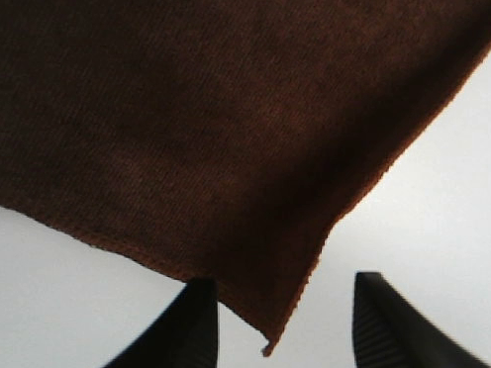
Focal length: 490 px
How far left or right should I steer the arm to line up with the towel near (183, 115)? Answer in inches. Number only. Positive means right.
-1.1
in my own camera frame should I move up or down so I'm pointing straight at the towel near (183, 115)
up
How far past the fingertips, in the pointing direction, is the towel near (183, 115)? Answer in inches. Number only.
1.7
